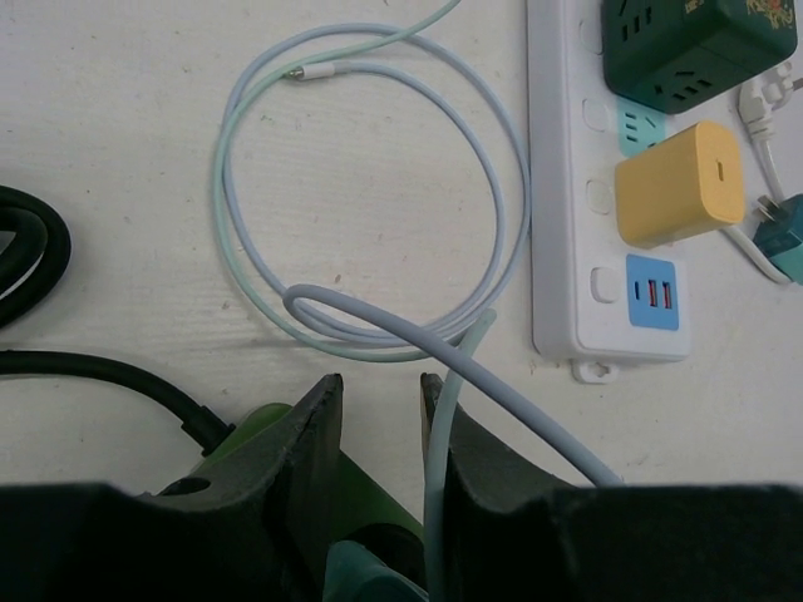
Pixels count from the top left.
Question: To look directly at the yellow plug, should a person facing the camera head-on turn right or left?
a. left b. right
Answer: a.

Question: If the white power strip were pushed directly toward the centre of the photo, which way would it move in the image, right or left?
a. right b. left
Answer: b.

